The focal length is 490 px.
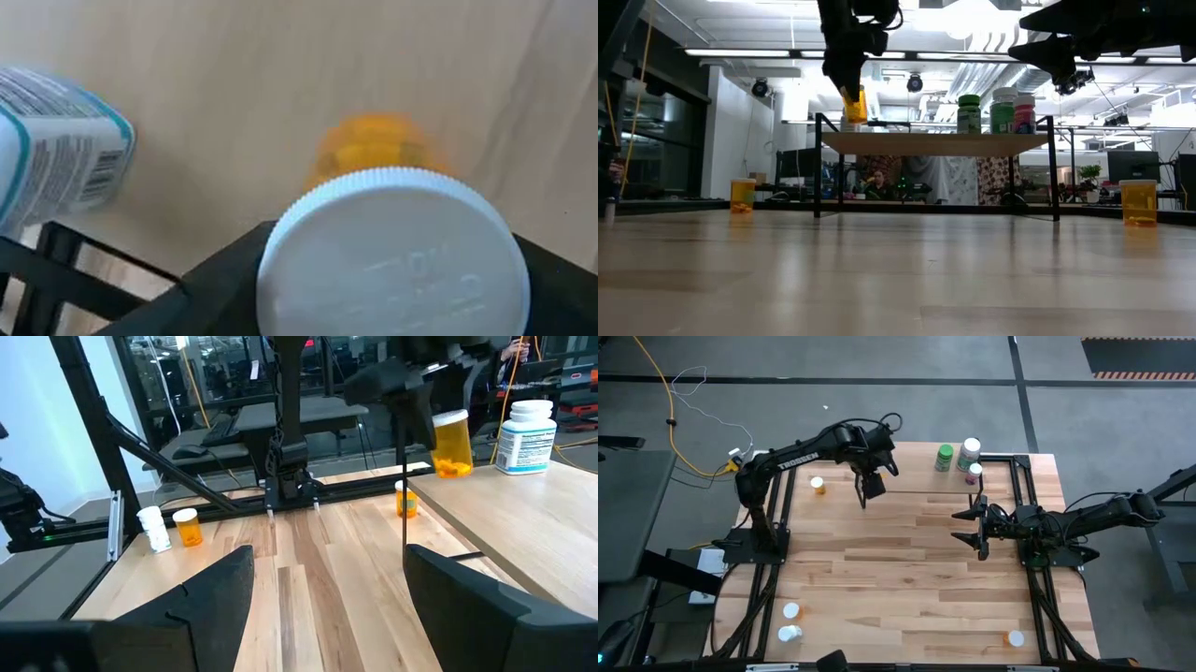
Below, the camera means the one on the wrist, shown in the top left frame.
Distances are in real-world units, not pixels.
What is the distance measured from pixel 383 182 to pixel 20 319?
37.4 centimetres

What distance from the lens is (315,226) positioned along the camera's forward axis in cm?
8.3

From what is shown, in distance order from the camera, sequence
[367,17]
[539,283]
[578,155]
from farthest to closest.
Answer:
[578,155], [367,17], [539,283]

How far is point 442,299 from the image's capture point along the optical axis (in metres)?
0.09

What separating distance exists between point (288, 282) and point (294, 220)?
0.01 m

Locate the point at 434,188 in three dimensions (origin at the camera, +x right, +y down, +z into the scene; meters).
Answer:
(0.023, 0.003, 0.081)

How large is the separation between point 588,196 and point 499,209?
0.176 feet

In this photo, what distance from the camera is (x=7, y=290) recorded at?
38.0 cm

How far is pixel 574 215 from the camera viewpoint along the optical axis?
0.938 feet

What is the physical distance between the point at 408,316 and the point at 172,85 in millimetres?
145

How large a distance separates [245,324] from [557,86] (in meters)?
0.27

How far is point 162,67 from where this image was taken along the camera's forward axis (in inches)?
7.85

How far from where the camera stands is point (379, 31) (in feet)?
0.59

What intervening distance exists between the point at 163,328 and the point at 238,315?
12mm

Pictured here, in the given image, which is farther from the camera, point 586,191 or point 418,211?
point 586,191

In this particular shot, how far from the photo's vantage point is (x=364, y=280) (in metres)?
0.08

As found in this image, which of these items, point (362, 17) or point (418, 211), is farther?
point (362, 17)

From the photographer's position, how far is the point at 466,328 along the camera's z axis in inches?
3.39

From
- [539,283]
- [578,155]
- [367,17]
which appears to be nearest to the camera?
[539,283]

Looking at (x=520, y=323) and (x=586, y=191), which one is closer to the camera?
(x=520, y=323)

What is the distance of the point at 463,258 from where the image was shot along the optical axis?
8.3cm

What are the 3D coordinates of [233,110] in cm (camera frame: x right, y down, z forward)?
(-2.5, -2.2, 19.5)

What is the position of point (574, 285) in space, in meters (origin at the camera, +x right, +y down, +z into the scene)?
(0.042, 0.018, 0.071)
